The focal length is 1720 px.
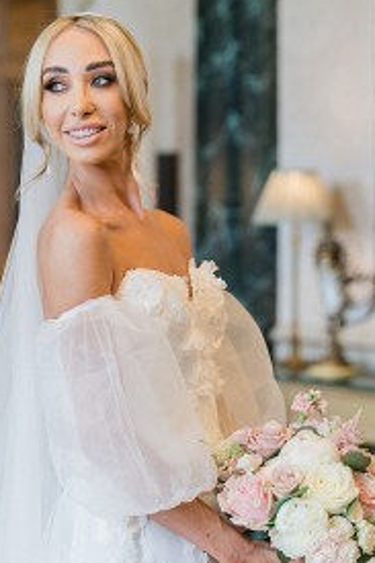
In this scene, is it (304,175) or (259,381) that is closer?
(259,381)

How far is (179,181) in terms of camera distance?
7864mm

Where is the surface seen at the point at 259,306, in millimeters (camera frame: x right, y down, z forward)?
(308, 106, 7395)

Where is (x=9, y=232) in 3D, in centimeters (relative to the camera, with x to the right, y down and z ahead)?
(-91, -25, 877)

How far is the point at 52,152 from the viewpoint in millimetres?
2953

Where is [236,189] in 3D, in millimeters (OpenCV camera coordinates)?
(211, -396, 7391)

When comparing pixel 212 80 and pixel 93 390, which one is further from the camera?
pixel 212 80

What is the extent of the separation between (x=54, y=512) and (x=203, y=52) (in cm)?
483

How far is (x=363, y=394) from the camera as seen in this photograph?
6375 mm

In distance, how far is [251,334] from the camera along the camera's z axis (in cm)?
311

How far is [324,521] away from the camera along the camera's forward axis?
2.62 metres

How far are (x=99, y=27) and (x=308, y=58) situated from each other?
4.50 m

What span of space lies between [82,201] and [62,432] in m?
0.40

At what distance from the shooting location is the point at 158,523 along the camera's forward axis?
109 inches

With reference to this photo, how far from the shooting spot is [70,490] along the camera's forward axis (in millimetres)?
2757

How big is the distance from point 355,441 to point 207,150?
4.80 m

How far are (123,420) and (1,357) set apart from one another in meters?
0.31

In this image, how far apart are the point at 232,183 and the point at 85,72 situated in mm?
4613

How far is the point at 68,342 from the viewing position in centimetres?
271

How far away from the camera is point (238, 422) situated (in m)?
3.03

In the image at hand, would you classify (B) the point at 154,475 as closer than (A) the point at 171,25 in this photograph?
Yes
